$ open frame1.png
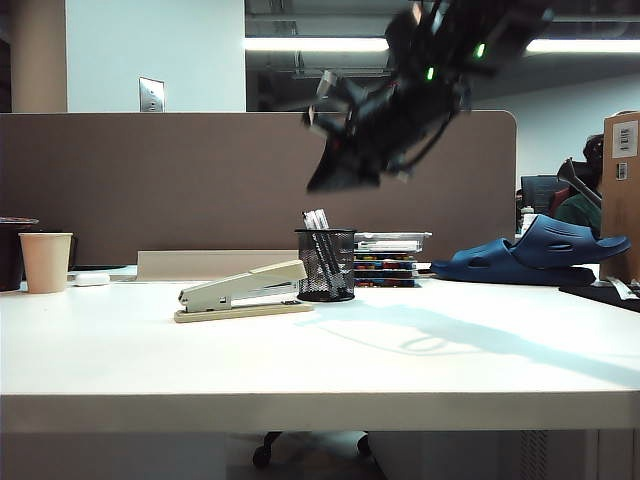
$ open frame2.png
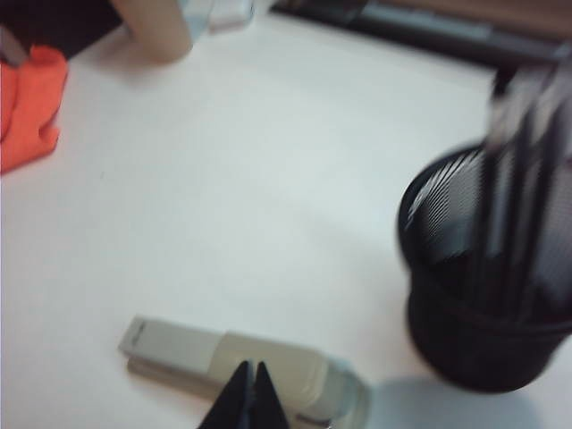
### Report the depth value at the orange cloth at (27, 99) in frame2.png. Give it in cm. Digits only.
52.1

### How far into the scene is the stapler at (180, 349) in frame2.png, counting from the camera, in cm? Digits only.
23.5

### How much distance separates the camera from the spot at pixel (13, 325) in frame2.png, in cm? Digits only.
33.0

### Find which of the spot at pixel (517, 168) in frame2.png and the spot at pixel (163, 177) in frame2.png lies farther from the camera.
spot at pixel (163, 177) in frame2.png

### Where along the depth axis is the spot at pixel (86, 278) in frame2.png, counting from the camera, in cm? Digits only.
34.0

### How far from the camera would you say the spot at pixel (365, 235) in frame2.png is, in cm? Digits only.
29.4

